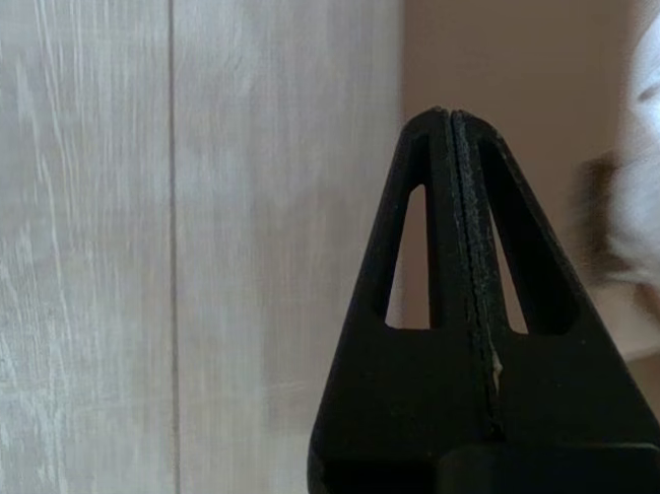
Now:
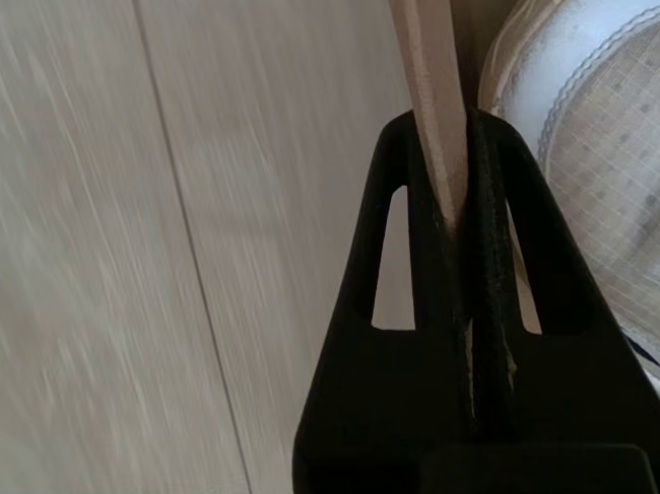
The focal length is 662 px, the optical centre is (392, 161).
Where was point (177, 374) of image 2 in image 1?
[128, 447]
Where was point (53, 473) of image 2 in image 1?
out of view
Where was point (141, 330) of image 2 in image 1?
[94, 394]
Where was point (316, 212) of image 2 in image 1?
[328, 252]
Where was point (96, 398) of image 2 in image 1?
[10, 489]
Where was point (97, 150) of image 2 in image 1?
[88, 170]
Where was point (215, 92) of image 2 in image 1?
[248, 115]
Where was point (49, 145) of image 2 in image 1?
[22, 160]
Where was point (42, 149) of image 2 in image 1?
[10, 164]
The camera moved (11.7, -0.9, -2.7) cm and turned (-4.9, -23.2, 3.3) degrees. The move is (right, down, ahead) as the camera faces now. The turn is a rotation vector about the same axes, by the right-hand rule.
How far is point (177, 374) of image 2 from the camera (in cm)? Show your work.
In image 1: (128, 447)
Lens distortion: small
Corrected for the turn = (128, 447) rotated by (4.9, 23.2, -3.3) degrees = (426, 371)
Parallax in x = 426 - 177 = 249 px
Pixels from centre = 426 - 392 = 34 px
Depth = (focal length * move right - pixels from centre * move ahead) / parallax = (662 * 11.7 - 34 * (-2.7)) / 249 = (7745.4 - (-91.8)) / 249 = 7837.2 / 249 = 31.5 cm
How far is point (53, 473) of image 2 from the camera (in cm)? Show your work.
In image 1: out of view, so can't triangulate
Depth by eye ≈ 33.5 cm
